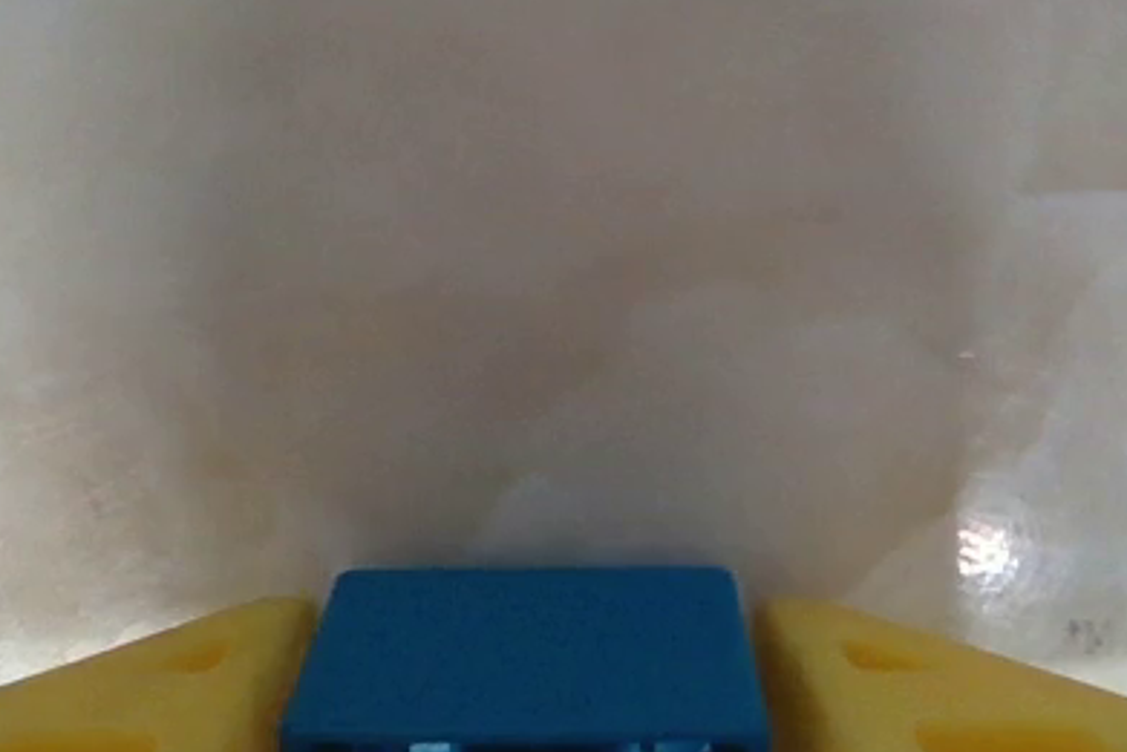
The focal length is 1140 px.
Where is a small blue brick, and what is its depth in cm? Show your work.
Location: (526, 681)
Opposite edges: (283, 734), (768, 734)
Span in pixels = 768 - 283 = 485 px
Real span ~ 3.1 cm
Depth = focal length * real span / span in pixels = 1140 * 3.1 / 485 = 7.3 cm
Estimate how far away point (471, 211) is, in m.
0.087
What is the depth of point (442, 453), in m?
0.092
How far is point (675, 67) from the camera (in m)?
0.083
